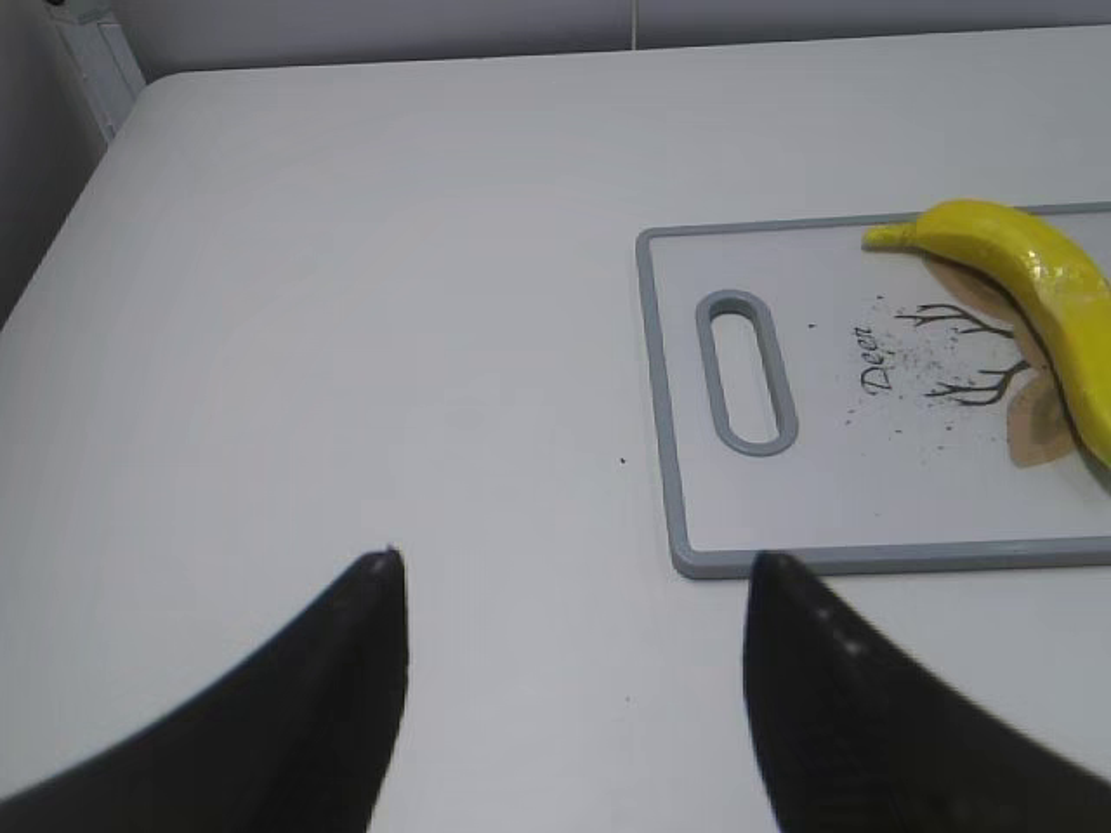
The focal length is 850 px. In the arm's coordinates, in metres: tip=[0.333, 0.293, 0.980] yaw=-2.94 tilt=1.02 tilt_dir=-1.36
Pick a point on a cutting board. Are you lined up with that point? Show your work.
Cutting board: pixel (877, 450)
Where the gripper would land if it went straight down: below the picture
Error right in the picture ~ 0.141 m
Error up in the picture ~ 0.176 m
Picture right, in the arm's axes = (cos(yaw), sin(yaw)) = (cos(-2.94), sin(-2.94)) = (-0.980, -0.200)
Picture up, in the arm's axes = (-sin(yaw), cos(yaw)) = (0.200, -0.980)
Move = error right * picture right + error up * picture up = 0.141 * (-0.980, -0.200) + 0.176 * (0.200, -0.980) = (-0.103, -0.201) m
Goal = tip + move = (0.333, 0.293) + (-0.103, -0.201) = (0.230, 0.092) m
Distance to move = sqrt((-0.103)**2 + (-0.201)**2) = 0.226 m
Lined up (within 0.02 m)? 0.226 >= 0.02, so no
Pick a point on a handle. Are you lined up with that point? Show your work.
Handle: pixel (726, 302)
Where the gripper would land if it went straight down: below the picture
Error right in the picture ~ 0.084 m
Error up in the picture ~ 0.277 m
Picture right, in the arm's axes = (cos(yaw), sin(yaw)) = (cos(-2.94), sin(-2.94)) = (-0.980, -0.200)
Picture up, in the arm's axes = (-sin(yaw), cos(yaw)) = (0.200, -0.980)
Move = error right * picture right + error up * picture up = 0.084 * (-0.980, -0.200) + 0.277 * (0.200, -0.980) = (-0.027, -0.288) m
Goal = tip + move = (0.333, 0.293) + (-0.027, -0.288) = (0.306, 0.005) m
Distance to move = sqrt((-0.027)**2 + (-0.288)**2) = 0.289 m
Lined up (within 0.02 m)? 0.289 >= 0.02, so no
